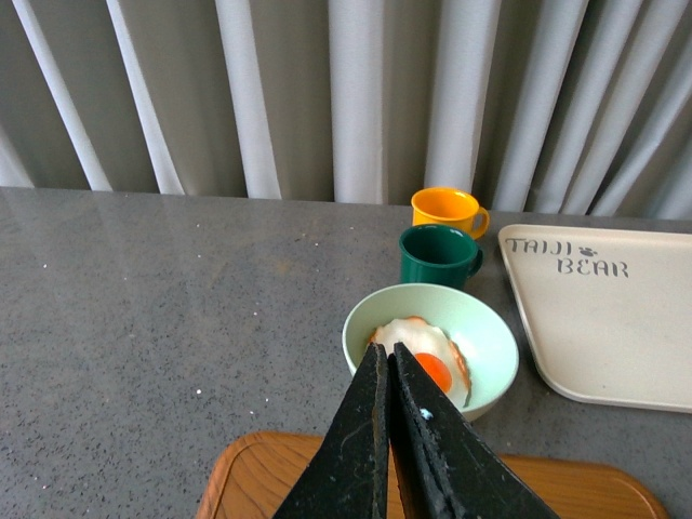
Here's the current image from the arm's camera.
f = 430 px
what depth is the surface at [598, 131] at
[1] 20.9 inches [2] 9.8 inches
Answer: 1
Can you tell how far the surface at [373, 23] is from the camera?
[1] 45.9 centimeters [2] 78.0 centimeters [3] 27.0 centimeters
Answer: 1
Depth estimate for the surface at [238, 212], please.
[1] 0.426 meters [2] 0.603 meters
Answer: 2
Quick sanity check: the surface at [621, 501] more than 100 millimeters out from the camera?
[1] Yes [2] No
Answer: 1
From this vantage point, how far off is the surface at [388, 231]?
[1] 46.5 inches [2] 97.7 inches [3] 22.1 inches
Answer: 3
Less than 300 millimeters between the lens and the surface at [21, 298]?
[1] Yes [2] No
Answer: 2
